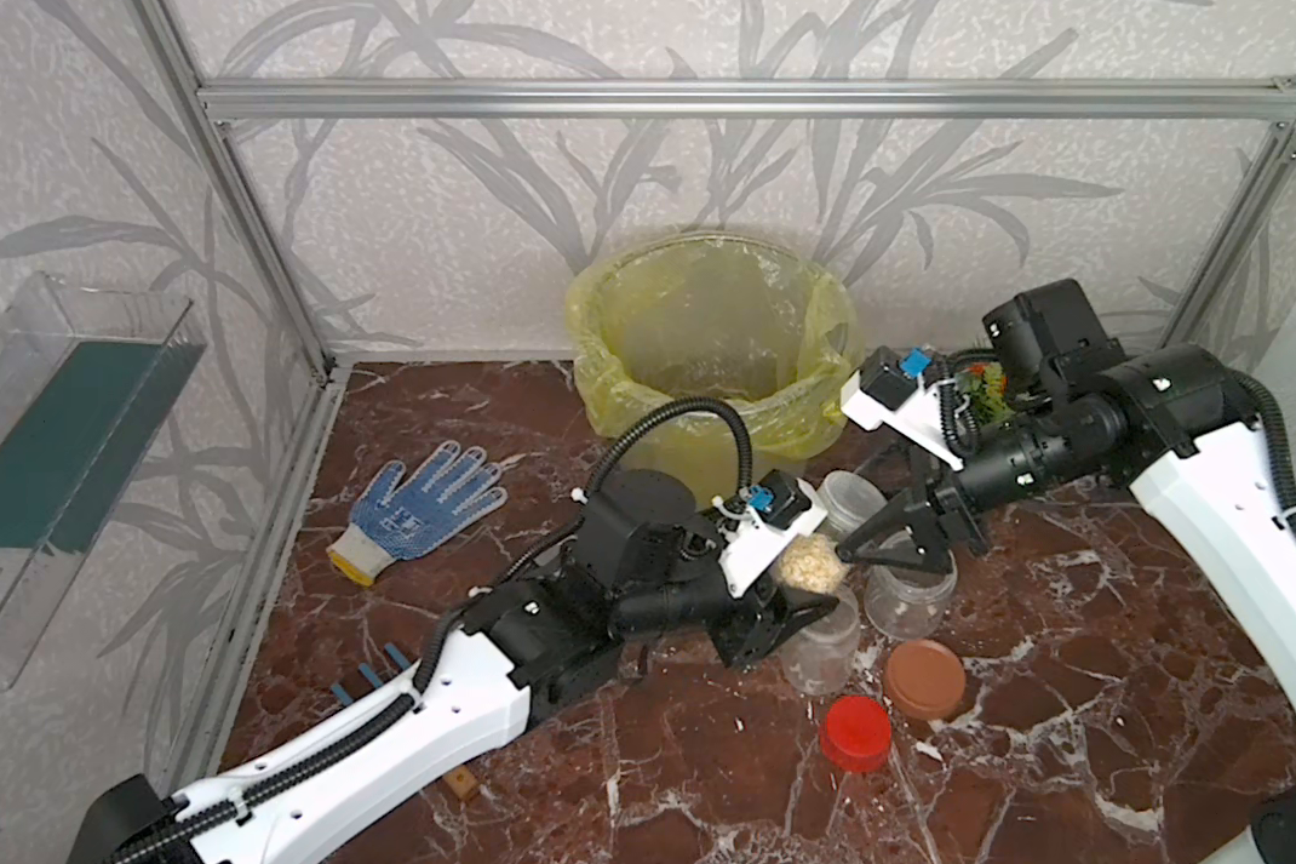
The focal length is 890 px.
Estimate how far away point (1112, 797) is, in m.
0.861
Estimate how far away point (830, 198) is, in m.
1.089
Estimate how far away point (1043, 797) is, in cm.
86.3
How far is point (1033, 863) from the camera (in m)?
0.826
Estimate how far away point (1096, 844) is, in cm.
83.4
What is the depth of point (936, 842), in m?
0.832
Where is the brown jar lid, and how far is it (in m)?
(923, 681), 0.921 m
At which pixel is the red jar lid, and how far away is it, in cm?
(856, 732), 88.6 cm
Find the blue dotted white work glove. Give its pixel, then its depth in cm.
(396, 520), 105.9 cm
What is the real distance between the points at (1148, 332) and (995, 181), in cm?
36.0
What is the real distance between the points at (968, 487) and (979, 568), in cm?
45.5
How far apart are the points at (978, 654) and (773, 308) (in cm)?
43.3
